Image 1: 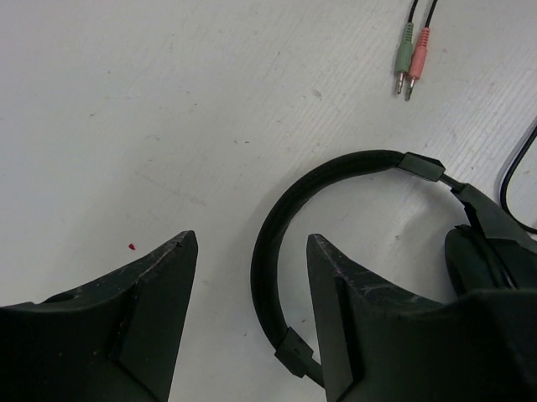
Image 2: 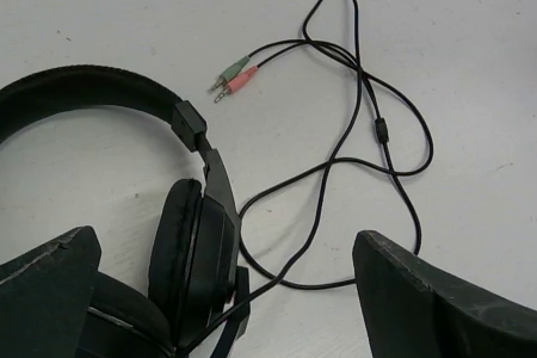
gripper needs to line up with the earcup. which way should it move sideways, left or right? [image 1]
Right

